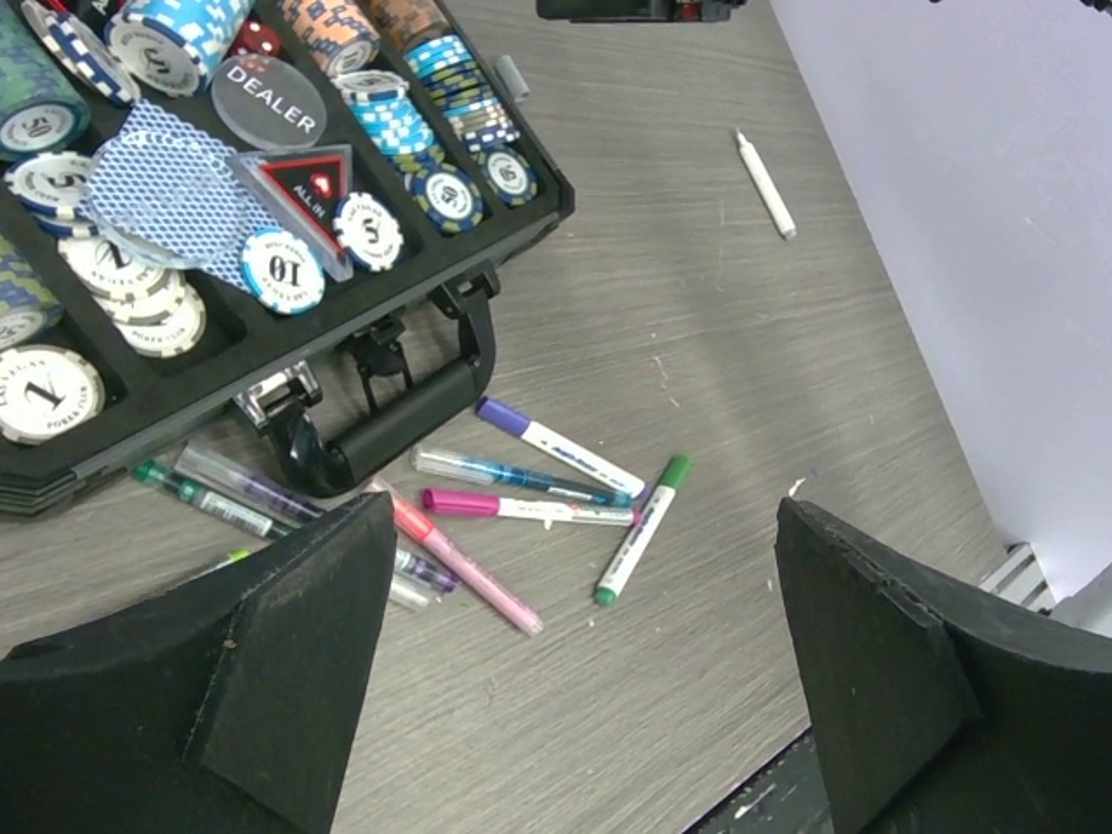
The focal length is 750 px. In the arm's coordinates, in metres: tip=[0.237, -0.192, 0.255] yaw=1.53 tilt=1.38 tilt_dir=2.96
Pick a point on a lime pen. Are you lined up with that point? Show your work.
Lime pen: at (624, 563)
Where the gripper would land, going straight down: (263, 660)
Offset right in the image: about 0.189 m
Offset up in the image: about 0.072 m
Image right, in the arm's axes = (cos(yaw), sin(yaw)) = (cos(1.53), sin(1.53)) = (0.041, 0.999)
Image up, in the arm's axes = (-sin(yaw), cos(yaw)) = (-0.999, 0.041)
Move = offset right * image right + offset up * image up = 0.189 * (0.041, 0.999) + 0.072 * (-0.999, 0.041) = (-0.064, 0.192) m
New position = tip + move = (0.237, -0.192) + (-0.064, 0.192) = (0.173, 0.000) m
Length of the move = sqrt((-0.064)^2 + 0.192^2) = 0.202 m
Lined up (within 0.02 m)? 0.202 >= 0.02, so no
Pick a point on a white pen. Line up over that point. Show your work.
White pen: at (450, 503)
Where the gripper would land, going straight down: (263, 660)
Offset right in the image: about 0.074 m
Offset up in the image: about 0.084 m
Image right, in the arm's axes = (cos(yaw), sin(yaw)) = (cos(1.53), sin(1.53)) = (0.041, 0.999)
Image up, in the arm's axes = (-sin(yaw), cos(yaw)) = (-0.999, 0.041)
Move = offset right * image right + offset up * image up = 0.074 * (0.041, 0.999) + 0.084 * (-0.999, 0.041) = (-0.081, 0.077) m
New position = tip + move = (0.237, -0.192) + (-0.081, 0.077) = (0.156, -0.115) m
Length of the move = sqrt((-0.081)^2 + 0.077^2) = 0.112 m
Lined up to begin with (within 0.02 m)? 0.112 >= 0.02, so no
